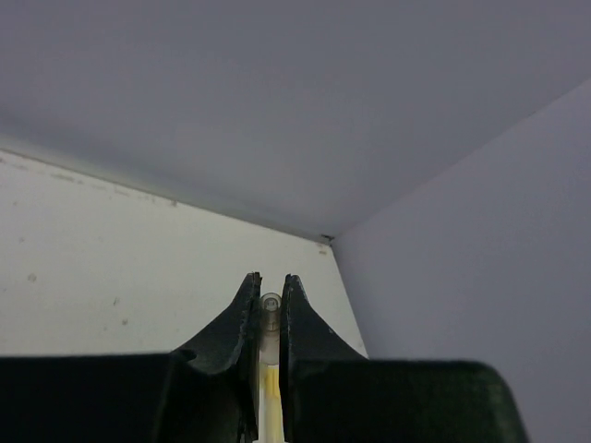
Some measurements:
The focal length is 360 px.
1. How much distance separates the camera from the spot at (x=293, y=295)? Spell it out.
Twelve centimetres
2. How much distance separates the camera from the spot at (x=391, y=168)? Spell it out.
Seventy-six centimetres
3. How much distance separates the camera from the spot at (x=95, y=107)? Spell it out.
Forty-five centimetres
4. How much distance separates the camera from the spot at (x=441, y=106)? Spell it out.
Sixty-three centimetres
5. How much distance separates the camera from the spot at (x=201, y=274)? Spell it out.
Fifty-five centimetres
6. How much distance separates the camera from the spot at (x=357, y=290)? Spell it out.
Ninety centimetres
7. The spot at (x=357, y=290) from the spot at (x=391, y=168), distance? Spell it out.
Thirty-two centimetres
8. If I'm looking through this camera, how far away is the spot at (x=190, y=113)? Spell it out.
Fifty centimetres
